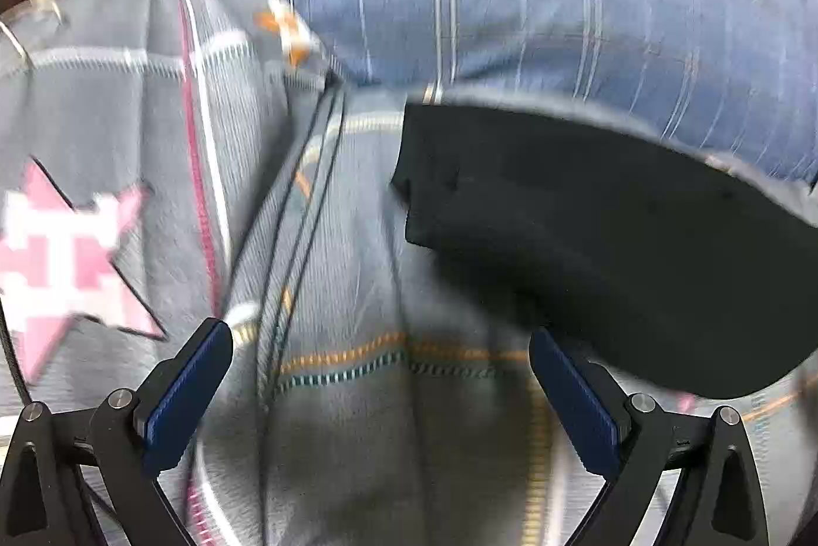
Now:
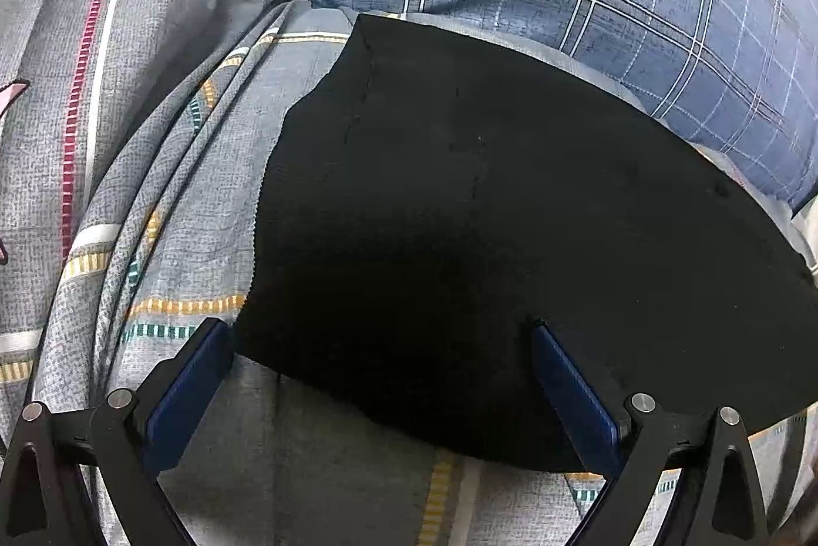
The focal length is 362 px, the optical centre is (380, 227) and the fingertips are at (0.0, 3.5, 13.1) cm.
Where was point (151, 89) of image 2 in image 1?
[257, 186]
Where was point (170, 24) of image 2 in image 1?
[263, 130]
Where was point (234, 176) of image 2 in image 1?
[343, 253]
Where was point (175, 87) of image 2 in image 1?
[273, 182]
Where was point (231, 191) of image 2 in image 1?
[344, 265]
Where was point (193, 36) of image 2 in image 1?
[277, 135]
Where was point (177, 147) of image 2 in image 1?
[291, 233]
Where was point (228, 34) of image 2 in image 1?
[299, 128]
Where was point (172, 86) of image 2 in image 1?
[271, 181]
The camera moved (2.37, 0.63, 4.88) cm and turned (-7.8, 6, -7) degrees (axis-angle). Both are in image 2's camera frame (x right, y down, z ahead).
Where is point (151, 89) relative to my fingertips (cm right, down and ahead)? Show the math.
Same point in image 1: (257, 186)
Lens distortion: too large to triangulate
Depth ≈ 13.7 cm
Right of the camera ≈ -10.8 cm
Down from the camera ≈ -6.5 cm
Offset = (right, down, depth) - fingertips = (-10.8, -6.5, 13.7) - (0.0, 3.5, 13.1) = (-10.8, -10.0, 0.6) cm
Would closing now pinch that exact spot? no
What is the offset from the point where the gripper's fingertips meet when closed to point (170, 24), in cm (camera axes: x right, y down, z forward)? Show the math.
Same point in image 1: (263, 130)
Lens distortion: too large to triangulate
Depth ≈ 13.8 cm
Right of the camera ≈ -10.5 cm
Down from the camera ≈ -10.2 cm
Offset = (right, down, depth) - fingertips = (-10.5, -10.2, 13.8) - (0.0, 3.5, 13.1) = (-10.5, -13.7, 0.7) cm
Would closing now pinch that exact spot? no
